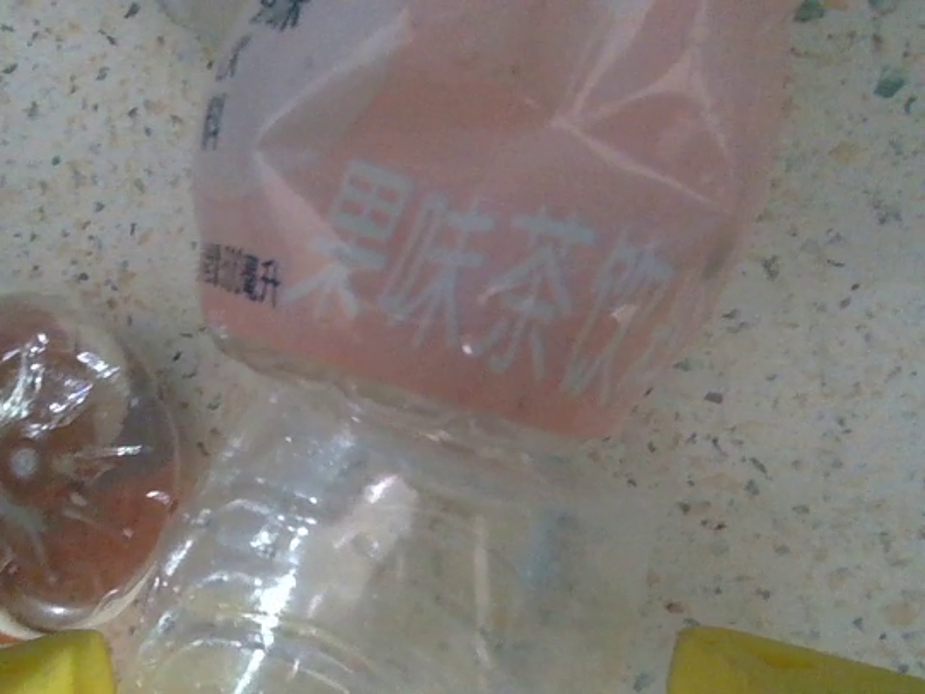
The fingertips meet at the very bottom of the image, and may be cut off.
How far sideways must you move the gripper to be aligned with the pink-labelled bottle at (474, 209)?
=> 0.008 meters right
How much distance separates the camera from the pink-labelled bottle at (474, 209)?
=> approx. 0.064 meters
